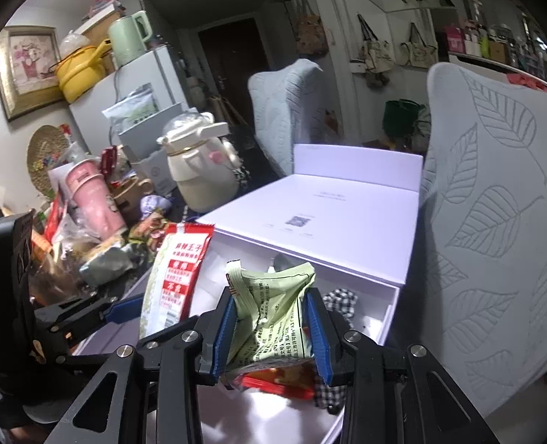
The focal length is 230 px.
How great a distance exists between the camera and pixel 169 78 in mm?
695

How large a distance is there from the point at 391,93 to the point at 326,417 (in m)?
2.13

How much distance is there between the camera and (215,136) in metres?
0.32

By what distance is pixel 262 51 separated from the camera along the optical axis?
2.82m

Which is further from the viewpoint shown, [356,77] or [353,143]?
[353,143]

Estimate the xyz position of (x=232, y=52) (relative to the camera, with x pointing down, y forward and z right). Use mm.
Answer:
(-2667, 2751, -624)

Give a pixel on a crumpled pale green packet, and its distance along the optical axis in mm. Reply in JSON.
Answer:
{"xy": [272, 313], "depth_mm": 107}

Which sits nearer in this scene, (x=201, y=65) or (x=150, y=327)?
(x=150, y=327)

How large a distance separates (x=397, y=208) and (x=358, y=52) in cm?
174.9

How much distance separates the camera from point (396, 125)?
1507 mm

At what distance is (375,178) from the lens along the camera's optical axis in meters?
0.32

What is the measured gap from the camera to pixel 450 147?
25.1 centimetres

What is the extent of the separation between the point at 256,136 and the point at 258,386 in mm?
701

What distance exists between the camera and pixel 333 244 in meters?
0.18

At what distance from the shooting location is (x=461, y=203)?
250mm

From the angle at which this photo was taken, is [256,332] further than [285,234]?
No

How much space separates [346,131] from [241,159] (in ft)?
4.91

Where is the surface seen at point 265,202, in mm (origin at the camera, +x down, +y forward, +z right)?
(-25, 282, -10)
